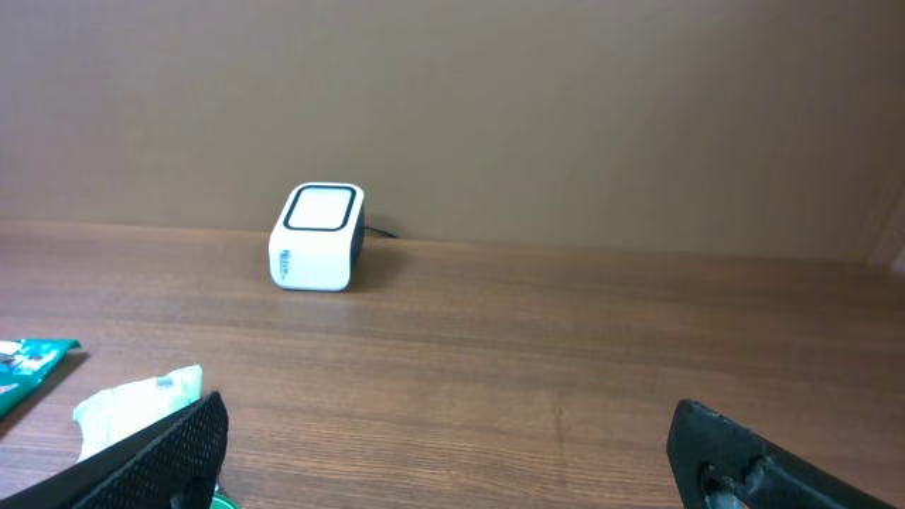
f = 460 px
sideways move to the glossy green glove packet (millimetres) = 341 left
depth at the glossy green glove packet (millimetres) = 369
